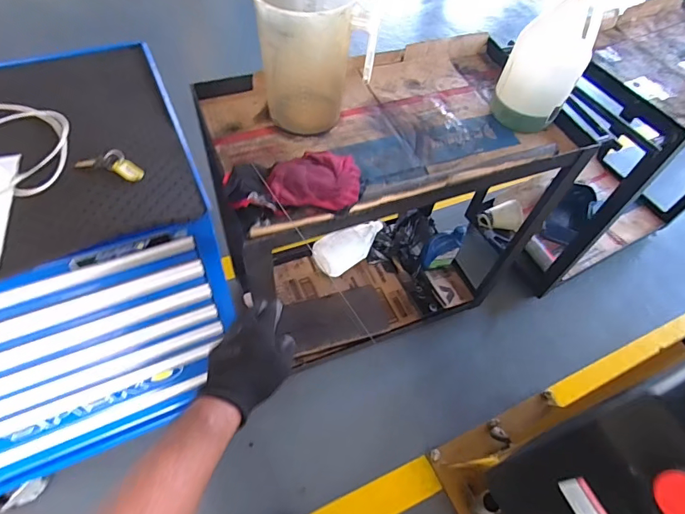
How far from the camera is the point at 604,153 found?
2229 mm

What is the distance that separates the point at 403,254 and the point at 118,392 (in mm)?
1043

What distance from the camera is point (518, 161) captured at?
95.1 centimetres

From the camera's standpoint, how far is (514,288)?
67.46 inches

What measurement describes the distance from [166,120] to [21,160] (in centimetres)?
22.6

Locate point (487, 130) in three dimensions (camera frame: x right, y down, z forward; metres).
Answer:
(0.346, -0.303, 1.054)

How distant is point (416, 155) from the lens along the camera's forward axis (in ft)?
3.22

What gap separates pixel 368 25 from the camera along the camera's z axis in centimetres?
84.0

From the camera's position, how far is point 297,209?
805 mm

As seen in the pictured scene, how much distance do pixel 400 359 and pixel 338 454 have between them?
0.37 m

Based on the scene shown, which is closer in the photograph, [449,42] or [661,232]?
[449,42]

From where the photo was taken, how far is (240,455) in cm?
134.7

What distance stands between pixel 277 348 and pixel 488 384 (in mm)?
1131

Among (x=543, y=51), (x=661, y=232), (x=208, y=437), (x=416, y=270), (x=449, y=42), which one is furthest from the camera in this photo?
(x=661, y=232)

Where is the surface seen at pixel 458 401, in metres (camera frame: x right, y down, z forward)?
(0.387, 0.482, 1.475)

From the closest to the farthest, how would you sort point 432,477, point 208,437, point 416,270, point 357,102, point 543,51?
point 208,437
point 543,51
point 357,102
point 432,477
point 416,270

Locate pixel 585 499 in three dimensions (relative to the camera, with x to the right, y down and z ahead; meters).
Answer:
(0.278, 0.277, 0.504)

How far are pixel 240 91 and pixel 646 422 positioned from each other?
1005mm

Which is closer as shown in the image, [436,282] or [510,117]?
[510,117]

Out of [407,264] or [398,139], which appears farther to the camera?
[407,264]

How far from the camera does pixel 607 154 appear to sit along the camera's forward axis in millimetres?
2205

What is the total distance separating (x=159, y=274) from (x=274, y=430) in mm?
859

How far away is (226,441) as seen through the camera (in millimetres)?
460
